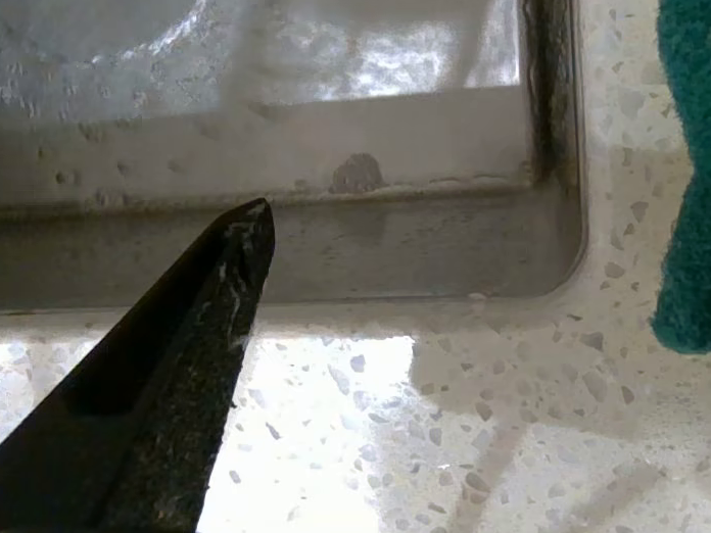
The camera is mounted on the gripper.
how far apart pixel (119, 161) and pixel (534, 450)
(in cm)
34.2
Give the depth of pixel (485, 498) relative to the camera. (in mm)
138
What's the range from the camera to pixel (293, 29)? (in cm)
36.1
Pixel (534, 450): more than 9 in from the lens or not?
no
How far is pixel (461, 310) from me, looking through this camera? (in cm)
13.5
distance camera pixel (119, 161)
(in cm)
41.1
